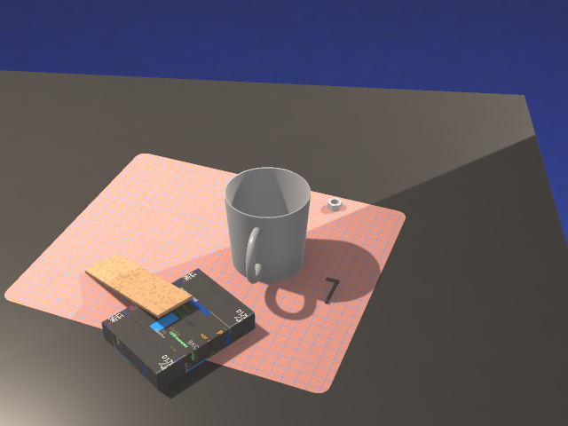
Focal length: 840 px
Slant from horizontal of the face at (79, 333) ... 0 degrees
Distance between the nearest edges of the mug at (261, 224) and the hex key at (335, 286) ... 34 millimeters
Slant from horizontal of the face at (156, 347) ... 0 degrees
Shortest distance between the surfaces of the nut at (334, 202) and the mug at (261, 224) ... 79 millimeters
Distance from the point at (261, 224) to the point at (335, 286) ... 116 millimeters
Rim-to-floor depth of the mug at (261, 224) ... 88 millimeters
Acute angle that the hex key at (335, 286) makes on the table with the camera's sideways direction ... 68 degrees
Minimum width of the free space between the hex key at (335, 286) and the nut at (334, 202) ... 127 millimeters
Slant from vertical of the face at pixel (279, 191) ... 4 degrees
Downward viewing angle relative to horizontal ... 37 degrees
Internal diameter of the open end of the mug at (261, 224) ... 92 millimeters
